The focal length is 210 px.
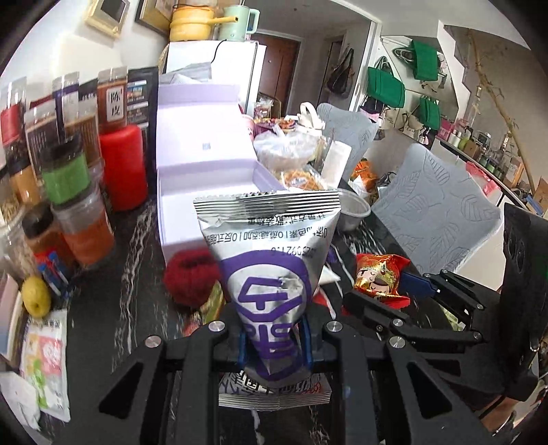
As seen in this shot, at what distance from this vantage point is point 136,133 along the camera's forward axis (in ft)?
0.92

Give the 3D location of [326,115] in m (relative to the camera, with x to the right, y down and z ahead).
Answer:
(0.262, -0.567, 0.889)

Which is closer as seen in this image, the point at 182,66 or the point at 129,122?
the point at 129,122

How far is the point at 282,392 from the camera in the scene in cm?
8.8

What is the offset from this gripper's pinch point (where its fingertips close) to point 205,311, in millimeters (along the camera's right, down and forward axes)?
(-64, 41, 53)

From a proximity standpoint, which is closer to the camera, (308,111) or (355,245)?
(355,245)

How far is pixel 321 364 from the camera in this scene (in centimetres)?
6.3

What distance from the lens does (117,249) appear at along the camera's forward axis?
267 mm

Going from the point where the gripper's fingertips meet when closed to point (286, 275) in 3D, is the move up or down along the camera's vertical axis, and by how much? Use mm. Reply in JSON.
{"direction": "up", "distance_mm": 19}

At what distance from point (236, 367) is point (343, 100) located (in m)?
2.42

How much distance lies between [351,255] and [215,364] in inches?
13.09

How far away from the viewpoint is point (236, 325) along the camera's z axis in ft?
0.27

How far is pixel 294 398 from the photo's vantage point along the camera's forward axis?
8.7cm

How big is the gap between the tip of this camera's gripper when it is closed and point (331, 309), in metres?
0.17

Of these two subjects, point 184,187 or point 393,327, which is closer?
point 393,327

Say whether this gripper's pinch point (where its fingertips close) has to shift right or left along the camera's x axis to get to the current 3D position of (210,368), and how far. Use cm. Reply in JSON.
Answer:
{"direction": "left", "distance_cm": 2.0}

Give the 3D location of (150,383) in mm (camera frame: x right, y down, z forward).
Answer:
(-38, 47, 44)

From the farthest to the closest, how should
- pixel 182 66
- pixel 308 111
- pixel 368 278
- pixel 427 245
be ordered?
pixel 182 66 → pixel 308 111 → pixel 427 245 → pixel 368 278

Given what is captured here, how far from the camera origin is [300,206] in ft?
0.29

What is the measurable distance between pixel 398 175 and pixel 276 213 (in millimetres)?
749

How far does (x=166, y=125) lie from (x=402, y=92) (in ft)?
6.92

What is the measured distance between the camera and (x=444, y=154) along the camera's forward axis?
119.1cm

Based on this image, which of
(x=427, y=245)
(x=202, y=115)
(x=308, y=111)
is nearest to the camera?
(x=202, y=115)

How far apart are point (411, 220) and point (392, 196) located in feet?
0.41

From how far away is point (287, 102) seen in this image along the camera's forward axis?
3423 mm

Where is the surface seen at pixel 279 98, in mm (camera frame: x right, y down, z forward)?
(135, -2497, 3376)

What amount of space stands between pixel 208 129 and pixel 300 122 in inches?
11.80
